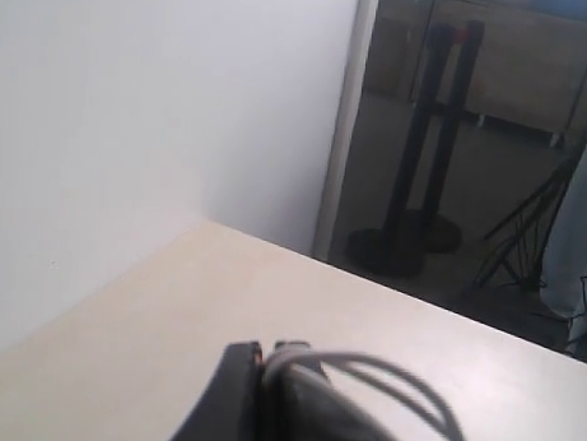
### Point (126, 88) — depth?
The camera is 73.1 cm from point (126, 88).

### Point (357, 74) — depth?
The camera is 145.1 cm from point (357, 74).

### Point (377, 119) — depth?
The camera is 405.1 cm from point (377, 119).

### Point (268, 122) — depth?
The camera is 113.6 cm from point (268, 122).

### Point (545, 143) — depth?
The camera is 378.4 cm from point (545, 143).

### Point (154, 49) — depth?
The camera is 75.9 cm from point (154, 49).

